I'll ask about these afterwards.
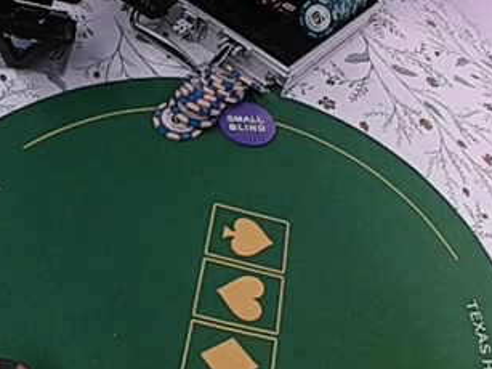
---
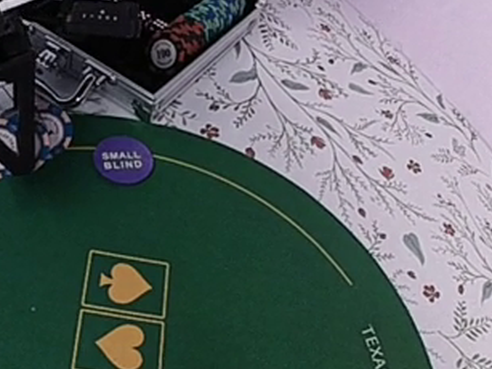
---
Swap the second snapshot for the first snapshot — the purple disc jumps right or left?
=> right
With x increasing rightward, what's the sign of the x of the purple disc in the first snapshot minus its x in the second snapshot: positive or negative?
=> positive
